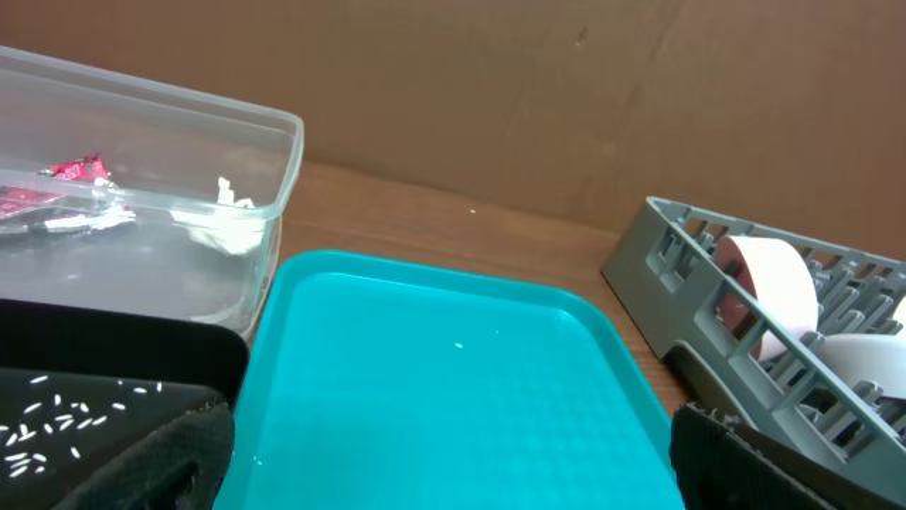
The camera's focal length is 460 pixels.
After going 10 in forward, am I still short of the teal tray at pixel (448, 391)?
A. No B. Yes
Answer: A
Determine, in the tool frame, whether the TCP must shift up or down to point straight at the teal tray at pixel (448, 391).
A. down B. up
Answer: A
